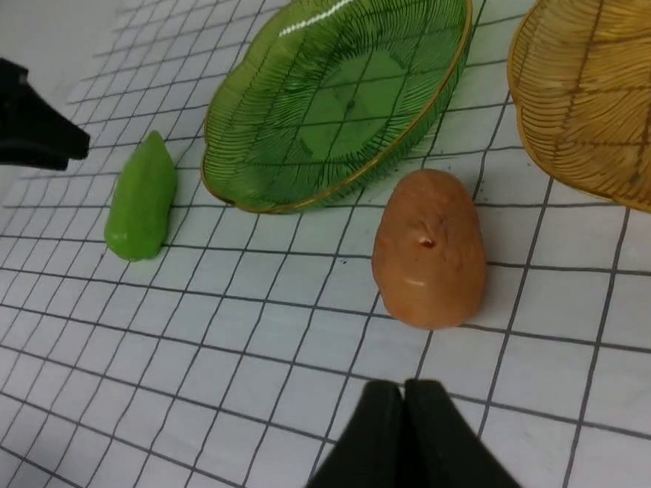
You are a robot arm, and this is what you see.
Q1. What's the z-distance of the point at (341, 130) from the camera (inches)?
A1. The depth is 21.0 in.

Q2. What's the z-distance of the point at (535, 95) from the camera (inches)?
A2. The depth is 15.8 in.

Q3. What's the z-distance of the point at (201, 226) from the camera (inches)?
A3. The depth is 23.2 in.

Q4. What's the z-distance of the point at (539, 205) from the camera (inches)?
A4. The depth is 15.5 in.

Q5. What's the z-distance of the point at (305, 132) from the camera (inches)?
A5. The depth is 21.9 in.

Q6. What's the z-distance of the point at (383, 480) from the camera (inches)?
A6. The depth is 3.2 in.

